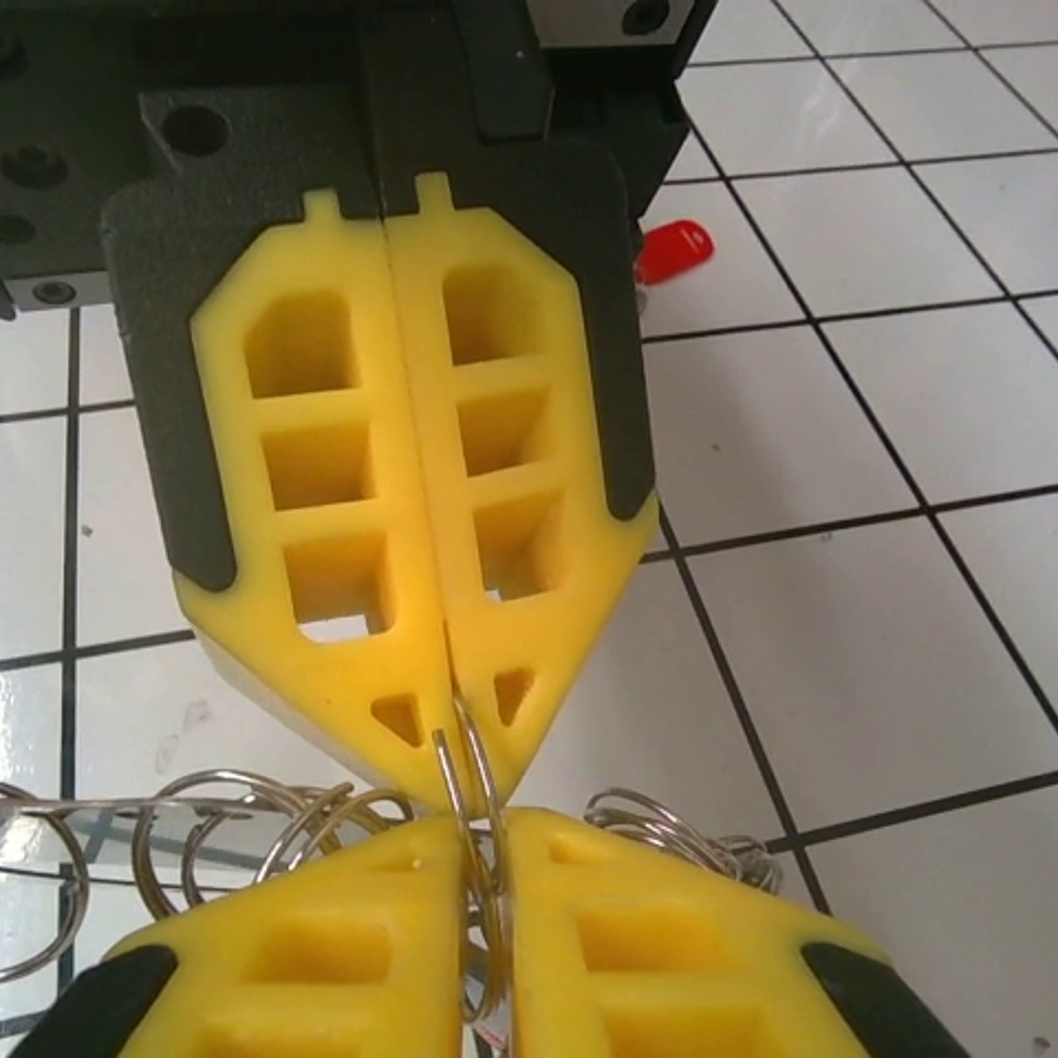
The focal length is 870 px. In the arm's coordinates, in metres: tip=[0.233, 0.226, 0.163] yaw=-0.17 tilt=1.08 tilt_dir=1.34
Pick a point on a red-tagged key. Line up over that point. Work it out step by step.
Red-tagged key: at (677, 247)
Spot straight below the gripper: (420, 1024)
Gap right in the picture ≈ 0.105 m
Gap up in the picture ≈ 0.299 m
Picture right, in the arm's axes = (cos(yaw), sin(yaw)) = (cos(-0.17), sin(-0.17)) = (0.986, -0.169)
Picture up, in the arm's axes = (-sin(yaw), cos(yaw)) = (0.169, 0.986)
Move = gap right * picture right + gap up * picture up = 0.105 * (0.986, -0.169) + 0.299 * (0.169, 0.986) = (0.154, 0.277) m
Goal = tip + move = (0.233, 0.226) + (0.154, 0.277) = (0.387, 0.503) m
Length of the move = sqrt(0.154^2 + 0.277^2) = 0.317 m
Already lined up (within 0.02 m)? 0.317 >= 0.02, so no
